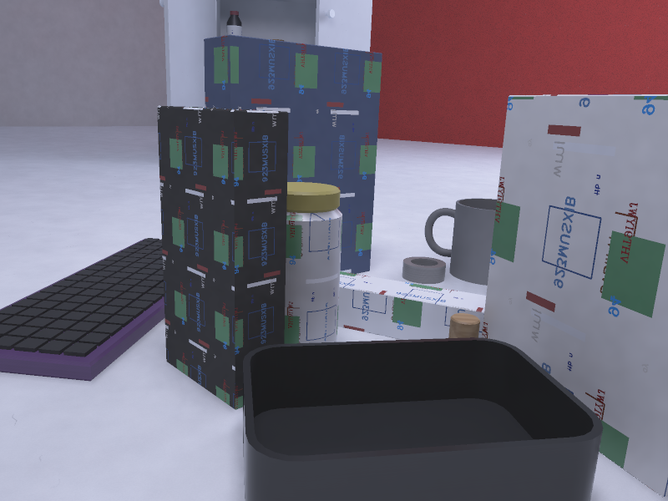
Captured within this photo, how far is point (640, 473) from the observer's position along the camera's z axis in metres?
0.31

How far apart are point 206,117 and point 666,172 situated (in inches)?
9.95

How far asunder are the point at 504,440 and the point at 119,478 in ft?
0.71

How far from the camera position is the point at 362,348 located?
0.36 m

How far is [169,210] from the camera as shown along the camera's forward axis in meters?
0.39

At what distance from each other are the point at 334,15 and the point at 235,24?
0.41 metres

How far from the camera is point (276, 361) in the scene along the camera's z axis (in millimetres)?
353

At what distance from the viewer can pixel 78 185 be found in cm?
125.4

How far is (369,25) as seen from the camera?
1924 millimetres

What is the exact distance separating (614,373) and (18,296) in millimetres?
523

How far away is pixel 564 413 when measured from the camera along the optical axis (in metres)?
0.31

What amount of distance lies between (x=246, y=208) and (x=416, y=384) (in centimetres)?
16.1

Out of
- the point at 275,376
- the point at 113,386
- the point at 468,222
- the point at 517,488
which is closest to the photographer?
the point at 517,488

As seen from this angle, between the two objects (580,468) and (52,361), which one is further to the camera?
(52,361)

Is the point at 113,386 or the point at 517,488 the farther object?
the point at 113,386

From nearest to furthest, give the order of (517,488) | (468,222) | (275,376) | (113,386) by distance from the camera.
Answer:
1. (517,488)
2. (275,376)
3. (113,386)
4. (468,222)

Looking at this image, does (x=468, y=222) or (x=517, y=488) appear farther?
(x=468, y=222)

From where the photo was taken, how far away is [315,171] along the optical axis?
602 millimetres

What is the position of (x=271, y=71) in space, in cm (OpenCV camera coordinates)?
(-6.0, -17.3, 54.4)

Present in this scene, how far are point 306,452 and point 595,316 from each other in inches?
7.29

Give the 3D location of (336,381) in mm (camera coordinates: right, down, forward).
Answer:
(2, 84, 364)

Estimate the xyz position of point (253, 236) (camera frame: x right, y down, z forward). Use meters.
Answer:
(-0.049, -0.008, 0.344)

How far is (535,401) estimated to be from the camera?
0.34 meters
